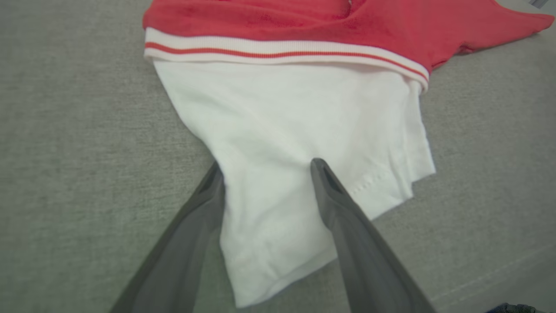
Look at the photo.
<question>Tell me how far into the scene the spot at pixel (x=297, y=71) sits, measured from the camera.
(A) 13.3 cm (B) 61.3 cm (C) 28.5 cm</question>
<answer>A</answer>
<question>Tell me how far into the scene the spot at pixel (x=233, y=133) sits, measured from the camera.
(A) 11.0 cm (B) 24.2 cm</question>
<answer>A</answer>
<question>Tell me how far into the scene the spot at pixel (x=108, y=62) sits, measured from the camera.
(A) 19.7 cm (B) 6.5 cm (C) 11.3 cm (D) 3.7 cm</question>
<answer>C</answer>
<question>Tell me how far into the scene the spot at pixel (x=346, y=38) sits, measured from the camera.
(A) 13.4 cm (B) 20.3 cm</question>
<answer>A</answer>
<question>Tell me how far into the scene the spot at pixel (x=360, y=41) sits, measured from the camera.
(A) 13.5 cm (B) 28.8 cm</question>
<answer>A</answer>
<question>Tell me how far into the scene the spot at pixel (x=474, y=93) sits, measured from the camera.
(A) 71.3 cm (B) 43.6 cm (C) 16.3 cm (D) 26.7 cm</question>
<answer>C</answer>
